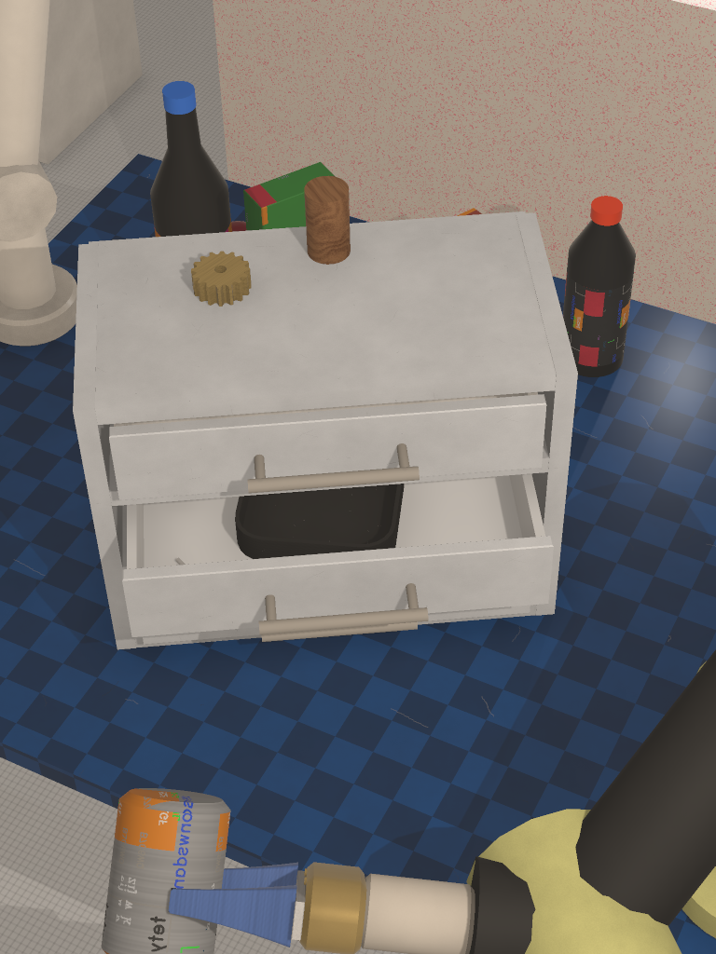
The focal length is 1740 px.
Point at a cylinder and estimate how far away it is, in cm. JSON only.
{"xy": [327, 220], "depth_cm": 141.7}
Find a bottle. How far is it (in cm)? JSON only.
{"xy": [599, 291], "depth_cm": 169.4}
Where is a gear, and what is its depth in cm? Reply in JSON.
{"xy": [221, 279], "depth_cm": 140.8}
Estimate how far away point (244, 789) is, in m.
1.433
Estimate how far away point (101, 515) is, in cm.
141.5
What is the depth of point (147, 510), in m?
1.504
